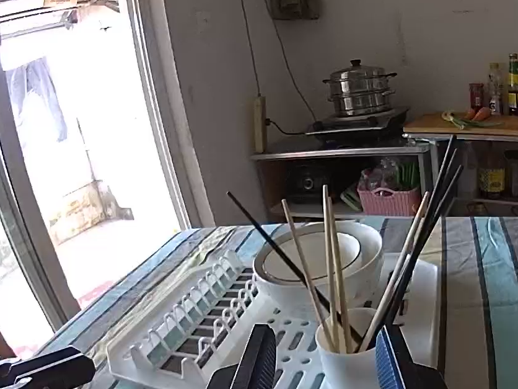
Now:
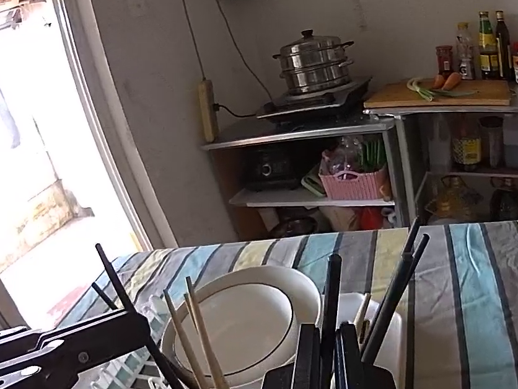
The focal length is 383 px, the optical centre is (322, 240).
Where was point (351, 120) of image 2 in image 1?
[390, 143]
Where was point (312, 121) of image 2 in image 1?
[355, 141]
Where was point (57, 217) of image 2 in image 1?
[90, 216]
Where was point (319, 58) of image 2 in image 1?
[365, 85]
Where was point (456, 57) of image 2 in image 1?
[487, 94]
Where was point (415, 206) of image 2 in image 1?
hidden
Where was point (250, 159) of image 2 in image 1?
[293, 173]
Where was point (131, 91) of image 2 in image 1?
[194, 96]
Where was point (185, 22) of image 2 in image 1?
[245, 41]
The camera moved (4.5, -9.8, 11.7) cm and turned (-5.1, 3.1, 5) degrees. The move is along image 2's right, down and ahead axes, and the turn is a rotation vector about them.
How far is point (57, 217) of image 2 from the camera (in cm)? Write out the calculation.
Match in image 1: (90, 216)
Lens distortion: too large to triangulate
Depth by eye: about 313.7 cm
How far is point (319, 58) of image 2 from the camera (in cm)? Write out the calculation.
Match in image 1: (365, 85)
Lens distortion: too large to triangulate
Depth by eye: about 120.1 cm
